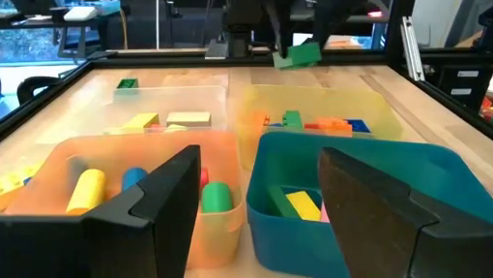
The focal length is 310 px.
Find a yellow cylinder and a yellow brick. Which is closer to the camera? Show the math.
Yellow cylinder: pixel (88, 195), depth ≈ 30.6 cm
Yellow brick: pixel (183, 118), depth ≈ 45.0 cm
Depths: 30.6 < 45.0
Closer to the camera: yellow cylinder
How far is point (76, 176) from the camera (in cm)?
34.5
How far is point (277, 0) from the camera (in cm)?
29.9
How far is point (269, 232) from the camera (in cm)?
24.2
